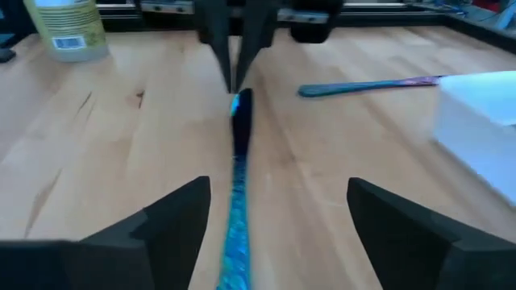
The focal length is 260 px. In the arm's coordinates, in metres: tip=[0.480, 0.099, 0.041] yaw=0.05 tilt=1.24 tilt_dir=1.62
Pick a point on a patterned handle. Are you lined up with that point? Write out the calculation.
Patterned handle: pixel (236, 234)
Going straight down, the gripper lands at: (275, 256)
Offset right in the image ≈ -0.021 m
Offset up in the image ≈ 0.012 m
Image right, in the arm's axes = (cos(yaw), sin(yaw)) = (cos(0.05), sin(0.05)) = (0.999, 0.050)
Image up, in the arm's axes = (-sin(yaw), cos(yaw)) = (-0.050, 0.999)
Move = offset right · image right + offset up · image up = -0.021 · (0.999, 0.050) + 0.012 · (-0.050, 0.999) = (-0.022, 0.011) m
Goal = tip + move = (0.480, 0.099) + (-0.022, 0.011) = (0.458, 0.110) m
Length of the move = √((-0.022)² + 0.011²) = 0.025 m
Lined up (within 0.02 m)? 0.025 ≥ 0.02, so no
